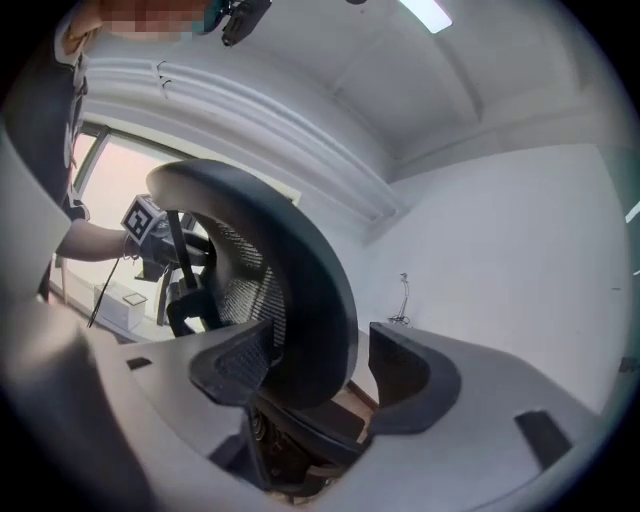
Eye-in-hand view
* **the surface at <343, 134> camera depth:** 151.7 cm
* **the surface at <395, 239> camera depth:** 152.2 cm
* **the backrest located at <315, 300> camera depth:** 7.3 cm
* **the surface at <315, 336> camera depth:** 7.8 cm
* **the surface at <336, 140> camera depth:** 148.0 cm
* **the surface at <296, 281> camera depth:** 7.3 cm
